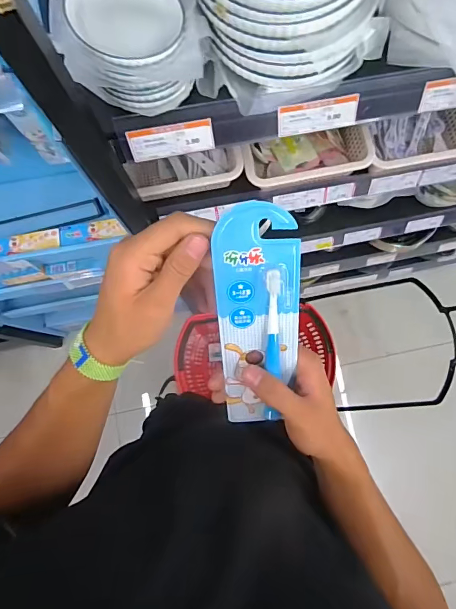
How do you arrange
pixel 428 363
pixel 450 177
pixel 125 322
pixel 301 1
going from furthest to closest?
1. pixel 428 363
2. pixel 450 177
3. pixel 301 1
4. pixel 125 322

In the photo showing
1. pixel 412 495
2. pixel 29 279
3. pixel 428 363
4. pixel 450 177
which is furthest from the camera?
pixel 412 495

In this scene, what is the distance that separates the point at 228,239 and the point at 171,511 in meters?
0.21

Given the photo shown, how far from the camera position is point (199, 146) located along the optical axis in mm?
463

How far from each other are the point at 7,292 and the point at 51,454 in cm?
73.9

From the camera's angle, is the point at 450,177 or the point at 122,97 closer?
the point at 122,97

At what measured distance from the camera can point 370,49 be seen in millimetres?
403

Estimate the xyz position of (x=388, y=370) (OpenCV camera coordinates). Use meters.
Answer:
(0.646, 0.258, 1.546)

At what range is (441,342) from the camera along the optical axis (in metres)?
1.38

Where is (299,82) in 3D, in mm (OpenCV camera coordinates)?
(79, -243, 418)

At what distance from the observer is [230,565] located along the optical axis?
276 mm

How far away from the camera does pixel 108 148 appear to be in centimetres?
45.6

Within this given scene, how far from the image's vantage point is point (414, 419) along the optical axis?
2.08 metres

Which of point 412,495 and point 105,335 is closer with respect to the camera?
point 105,335

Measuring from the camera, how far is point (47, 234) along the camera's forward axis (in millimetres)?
808

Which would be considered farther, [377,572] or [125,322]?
[377,572]

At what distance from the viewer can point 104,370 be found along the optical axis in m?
0.32

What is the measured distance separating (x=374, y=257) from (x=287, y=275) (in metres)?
1.02

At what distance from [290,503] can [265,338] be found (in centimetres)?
16.3

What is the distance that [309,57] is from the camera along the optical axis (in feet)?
1.22

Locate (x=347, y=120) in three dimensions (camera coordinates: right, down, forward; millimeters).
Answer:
(146, -224, 462)

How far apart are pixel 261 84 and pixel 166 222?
0.24m

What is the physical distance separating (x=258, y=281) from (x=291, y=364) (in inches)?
3.63
